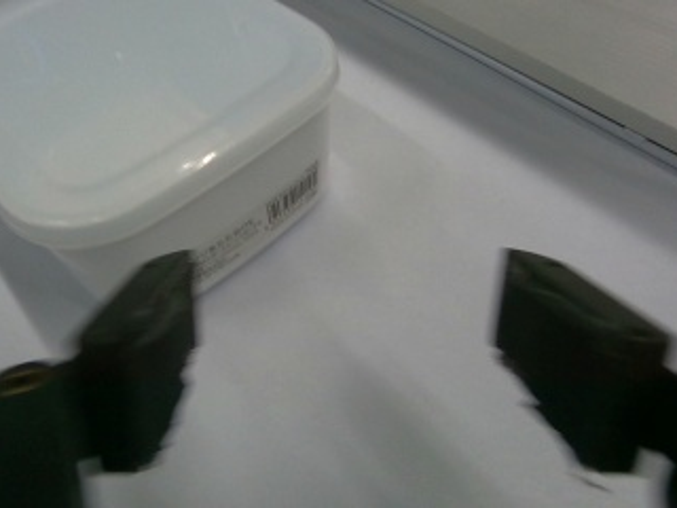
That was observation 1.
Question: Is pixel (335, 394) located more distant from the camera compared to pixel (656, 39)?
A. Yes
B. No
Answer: B

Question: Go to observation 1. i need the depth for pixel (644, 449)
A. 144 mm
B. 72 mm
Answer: B

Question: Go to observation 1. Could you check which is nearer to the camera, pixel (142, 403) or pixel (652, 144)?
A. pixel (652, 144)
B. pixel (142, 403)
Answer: B

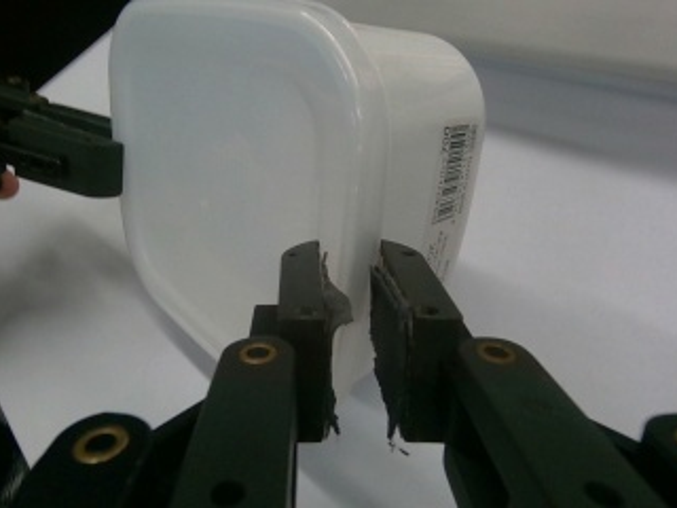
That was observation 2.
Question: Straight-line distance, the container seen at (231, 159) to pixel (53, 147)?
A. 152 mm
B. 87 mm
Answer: B

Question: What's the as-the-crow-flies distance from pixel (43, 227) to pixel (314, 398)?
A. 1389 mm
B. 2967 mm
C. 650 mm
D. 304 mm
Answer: D

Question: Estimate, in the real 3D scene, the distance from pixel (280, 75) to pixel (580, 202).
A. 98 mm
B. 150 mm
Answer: B

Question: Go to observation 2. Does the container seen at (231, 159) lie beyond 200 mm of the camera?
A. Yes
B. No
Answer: B

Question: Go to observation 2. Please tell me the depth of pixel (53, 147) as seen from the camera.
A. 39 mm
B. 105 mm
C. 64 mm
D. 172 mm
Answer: D

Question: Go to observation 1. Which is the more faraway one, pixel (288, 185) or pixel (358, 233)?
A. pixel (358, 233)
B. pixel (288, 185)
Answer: A

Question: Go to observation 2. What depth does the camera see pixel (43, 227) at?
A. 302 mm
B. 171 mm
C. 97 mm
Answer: A

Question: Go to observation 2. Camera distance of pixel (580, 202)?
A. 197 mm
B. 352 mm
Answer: A

